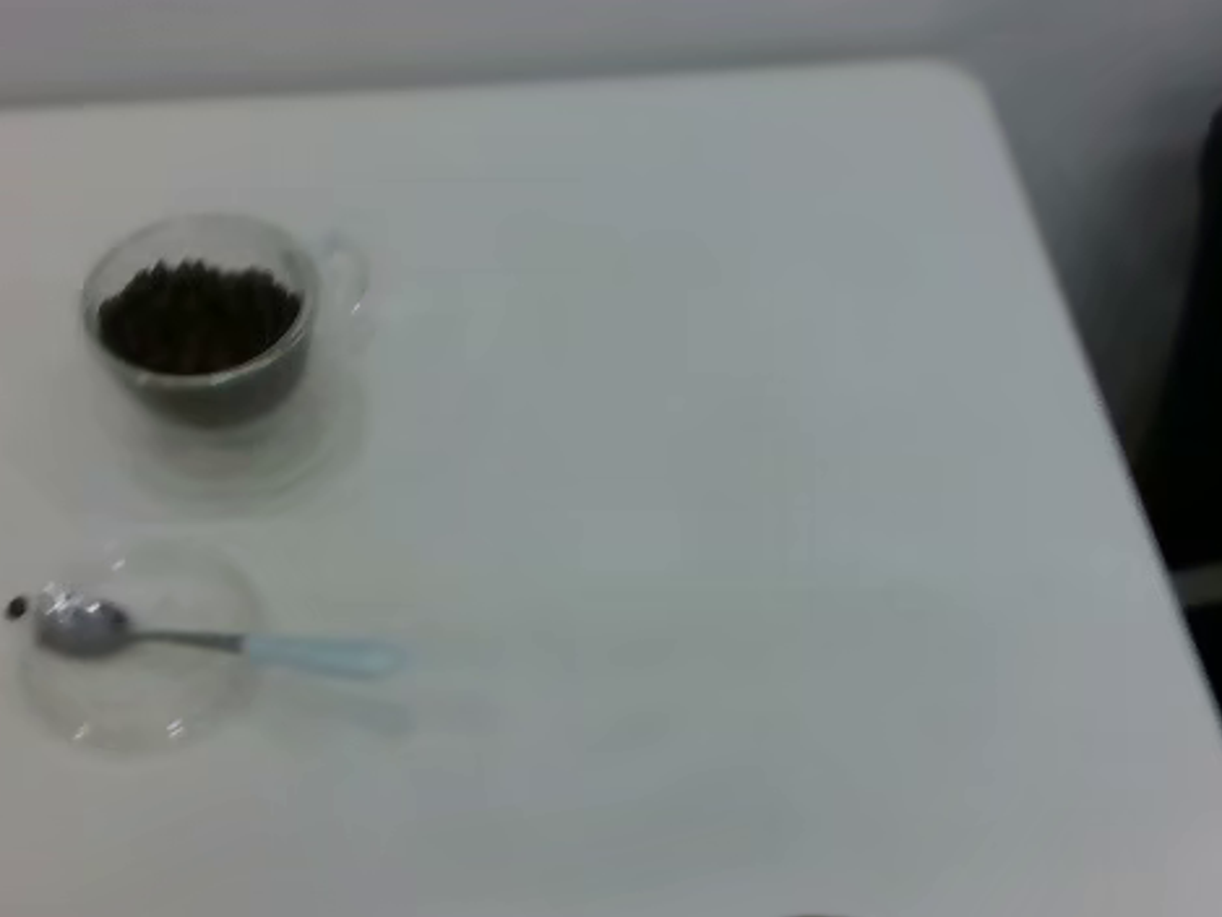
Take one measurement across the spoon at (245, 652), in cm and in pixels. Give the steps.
Actual size ≈ 13.0 cm
Edges: (32, 617), (385, 675)
Size in pixels = √((385 − 32)² + (675 − 617)²) = 358 px
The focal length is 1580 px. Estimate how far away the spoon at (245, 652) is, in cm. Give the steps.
Depth = focal length × actual size ÷ size in pixels = 1580 × 13.0 ÷ 358 = 57.4 cm
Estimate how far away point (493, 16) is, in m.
0.75
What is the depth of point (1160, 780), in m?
0.55
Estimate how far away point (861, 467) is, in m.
0.63
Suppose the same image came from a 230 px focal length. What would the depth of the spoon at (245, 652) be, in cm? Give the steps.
Depth = focal length × actual size ÷ size in pixels = 230 × 13.0 ÷ 358 = 8.4 cm
